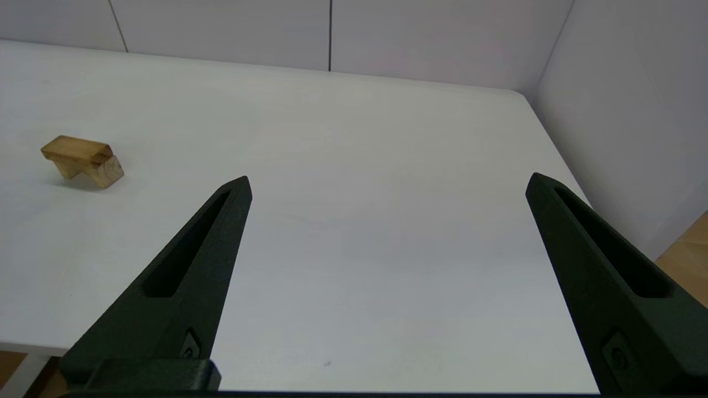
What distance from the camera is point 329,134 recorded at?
19.75 inches

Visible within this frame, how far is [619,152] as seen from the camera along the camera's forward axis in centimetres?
42.7

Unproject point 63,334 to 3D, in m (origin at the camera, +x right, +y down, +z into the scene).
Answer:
(-0.218, 0.099, 0.265)

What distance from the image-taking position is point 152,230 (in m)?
0.35

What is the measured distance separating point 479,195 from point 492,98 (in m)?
0.29

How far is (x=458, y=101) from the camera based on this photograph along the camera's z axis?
0.61 metres

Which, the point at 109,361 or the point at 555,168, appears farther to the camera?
the point at 555,168

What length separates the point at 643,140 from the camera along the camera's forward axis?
1.276 feet

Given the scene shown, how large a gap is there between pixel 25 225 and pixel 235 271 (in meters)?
0.22

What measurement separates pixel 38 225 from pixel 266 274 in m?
0.23

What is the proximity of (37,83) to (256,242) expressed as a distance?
52.1 centimetres

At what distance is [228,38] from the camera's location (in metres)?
0.64

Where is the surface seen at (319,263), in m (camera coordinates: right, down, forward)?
(-0.033, 0.058, 0.331)

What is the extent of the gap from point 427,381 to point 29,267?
0.34 m

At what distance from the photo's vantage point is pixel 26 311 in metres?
0.28

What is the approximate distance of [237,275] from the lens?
31.4 cm

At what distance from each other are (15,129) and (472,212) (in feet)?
1.93

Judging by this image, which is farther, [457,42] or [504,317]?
[457,42]

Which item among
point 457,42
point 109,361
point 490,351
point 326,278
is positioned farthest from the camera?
point 457,42

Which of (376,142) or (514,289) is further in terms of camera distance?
(376,142)

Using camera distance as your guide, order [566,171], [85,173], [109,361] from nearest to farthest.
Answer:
[109,361], [85,173], [566,171]

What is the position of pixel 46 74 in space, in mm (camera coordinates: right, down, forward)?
(-512, -211, 588)

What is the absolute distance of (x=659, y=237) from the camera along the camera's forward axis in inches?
14.37
